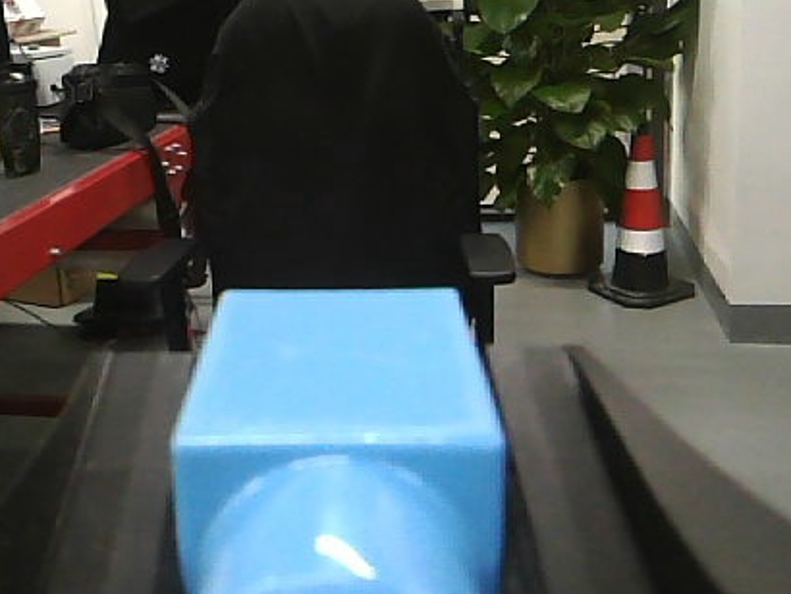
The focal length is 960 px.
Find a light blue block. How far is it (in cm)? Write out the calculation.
Location: (340, 404)
Opposite edges: (172, 472), (508, 472)
Apparent size = 508 - 172 = 336 px
Actual size ≈ 2.9 cm
Depth = focal length × actual size / apparent size = 960 × 2.9 / 336 = 8.3 cm
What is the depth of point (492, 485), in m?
0.082
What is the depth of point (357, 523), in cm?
7.5
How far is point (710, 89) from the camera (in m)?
2.599
